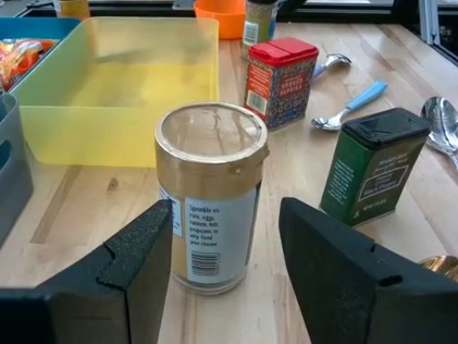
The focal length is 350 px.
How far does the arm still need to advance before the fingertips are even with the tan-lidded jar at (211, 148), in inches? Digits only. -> 2.7
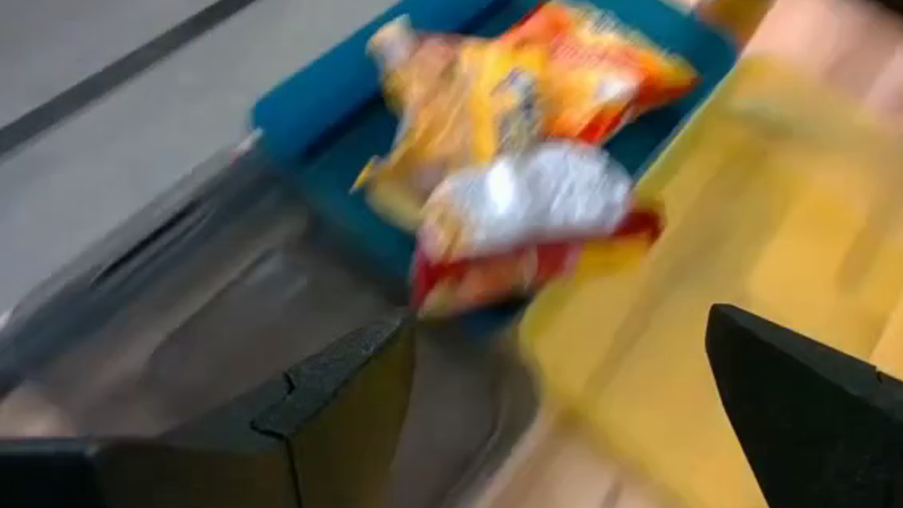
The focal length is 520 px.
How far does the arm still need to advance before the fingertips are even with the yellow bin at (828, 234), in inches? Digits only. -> 9.5
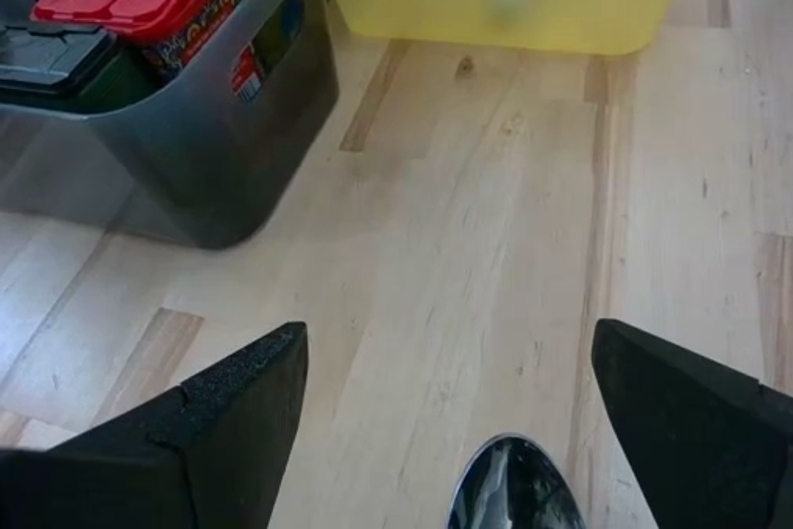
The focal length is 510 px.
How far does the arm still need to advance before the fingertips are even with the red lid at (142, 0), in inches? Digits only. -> 3.8
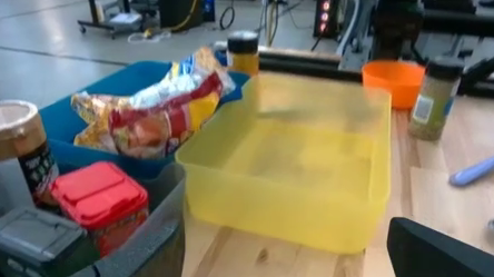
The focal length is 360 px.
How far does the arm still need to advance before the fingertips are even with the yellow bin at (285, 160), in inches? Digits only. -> 12.8
